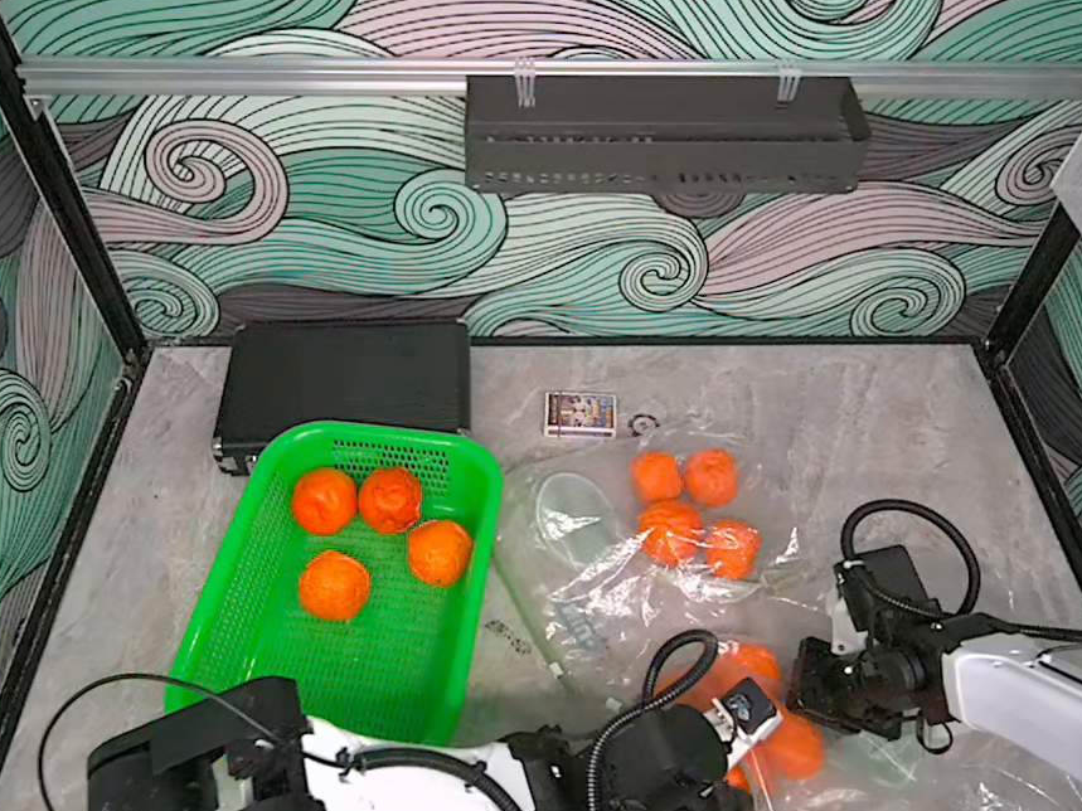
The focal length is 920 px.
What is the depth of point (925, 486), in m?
1.09
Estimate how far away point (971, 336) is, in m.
1.27
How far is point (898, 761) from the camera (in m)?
0.85
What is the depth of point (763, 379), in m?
1.20
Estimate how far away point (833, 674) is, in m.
0.81
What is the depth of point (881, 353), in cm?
123.2
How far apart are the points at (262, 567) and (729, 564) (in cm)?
49.6
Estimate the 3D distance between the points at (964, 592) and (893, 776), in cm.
19.1
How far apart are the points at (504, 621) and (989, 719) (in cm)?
49.2
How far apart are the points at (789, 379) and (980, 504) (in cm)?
27.3
